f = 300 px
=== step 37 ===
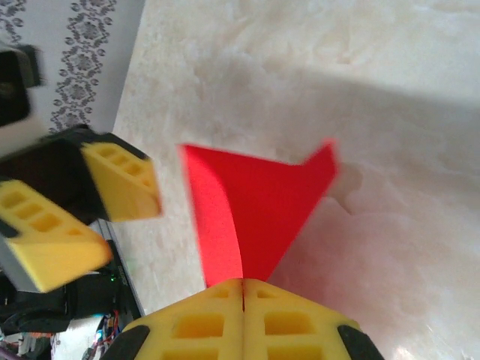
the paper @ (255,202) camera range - 12.7 cm
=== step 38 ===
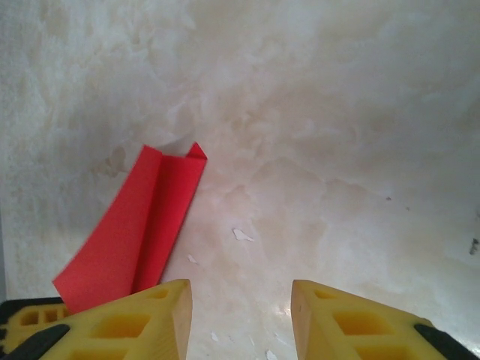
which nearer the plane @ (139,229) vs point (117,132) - the plane @ (139,229)
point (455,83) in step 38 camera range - 10.9 cm
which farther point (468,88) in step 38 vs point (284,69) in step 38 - point (284,69) in step 38
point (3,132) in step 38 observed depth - 56.2 cm
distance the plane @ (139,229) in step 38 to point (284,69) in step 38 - 13.4 cm
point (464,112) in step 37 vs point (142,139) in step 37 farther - point (142,139) in step 37
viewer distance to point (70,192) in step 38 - 35.7 cm
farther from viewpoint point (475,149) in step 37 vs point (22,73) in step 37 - point (22,73) in step 37
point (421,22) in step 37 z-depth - 15.3 cm
